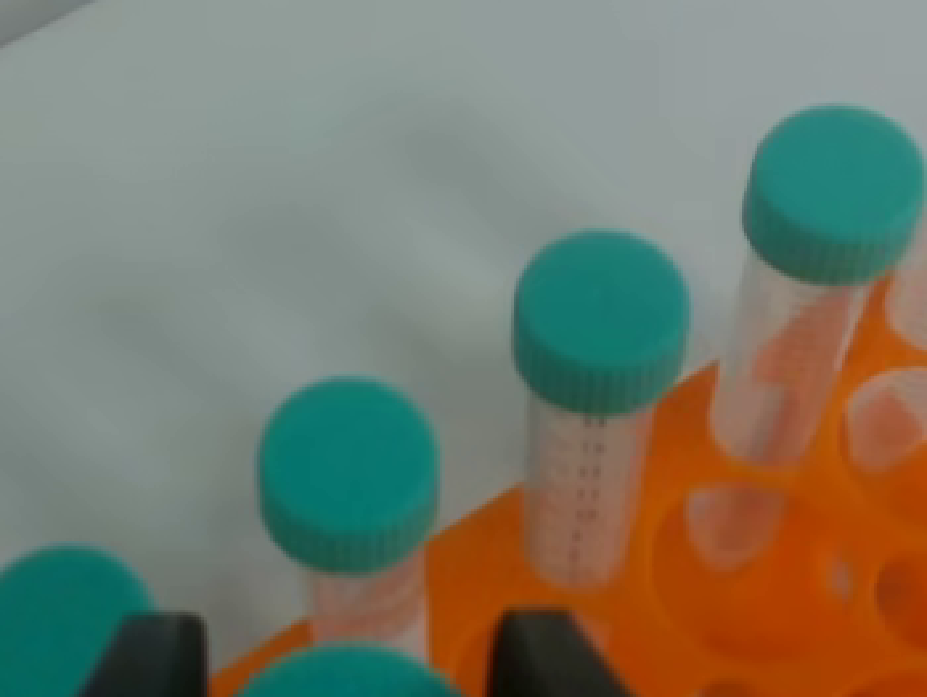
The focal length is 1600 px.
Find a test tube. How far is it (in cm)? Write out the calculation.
Location: (348, 459)
Endpoints: (263, 519), (433, 519)
Apparent span = 433 - 263 = 170 px
Physical span ≈ 2.0 cm
Depth = focal length · physical span / apparent span = 1600 · 2.0 / 170 = 18.8 cm
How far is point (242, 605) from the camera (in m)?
0.322
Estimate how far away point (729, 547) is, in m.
0.276
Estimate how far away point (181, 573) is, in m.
0.327
